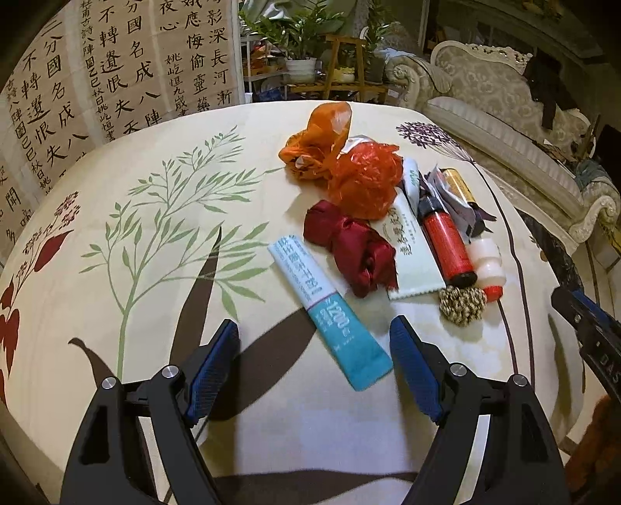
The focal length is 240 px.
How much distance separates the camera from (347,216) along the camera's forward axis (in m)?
0.143

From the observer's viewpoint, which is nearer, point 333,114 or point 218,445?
point 218,445

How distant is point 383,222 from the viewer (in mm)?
160

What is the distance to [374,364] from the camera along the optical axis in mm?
107

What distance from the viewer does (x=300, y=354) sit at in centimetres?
11.3

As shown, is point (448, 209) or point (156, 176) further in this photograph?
point (156, 176)

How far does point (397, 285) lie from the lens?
0.133 metres

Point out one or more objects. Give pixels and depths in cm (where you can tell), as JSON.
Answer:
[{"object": "floral cloth", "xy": [155, 272], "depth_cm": 13.9}, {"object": "gold scrubber ball", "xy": [462, 305], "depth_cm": 11.5}, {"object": "calligraphy screen", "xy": [97, 78]}, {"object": "dark red wrapper", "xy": [351, 249], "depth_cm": 11.7}, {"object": "white-and-teal sachet", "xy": [330, 307], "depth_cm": 11.9}, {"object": "small white bottle", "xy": [487, 264], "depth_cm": 12.2}]

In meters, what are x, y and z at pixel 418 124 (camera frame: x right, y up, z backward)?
(0.166, 0.216, -0.307)

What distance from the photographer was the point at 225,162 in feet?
0.725

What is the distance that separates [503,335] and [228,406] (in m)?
0.170

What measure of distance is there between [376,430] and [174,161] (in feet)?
1.029

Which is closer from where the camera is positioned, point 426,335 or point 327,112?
point 426,335

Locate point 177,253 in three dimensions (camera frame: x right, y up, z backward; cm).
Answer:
(-9.5, 0.5, -14.9)

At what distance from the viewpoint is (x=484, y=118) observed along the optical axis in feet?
3.259

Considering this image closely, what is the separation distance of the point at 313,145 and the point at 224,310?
125mm

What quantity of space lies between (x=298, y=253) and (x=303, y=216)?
0.142ft

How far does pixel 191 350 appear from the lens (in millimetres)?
110
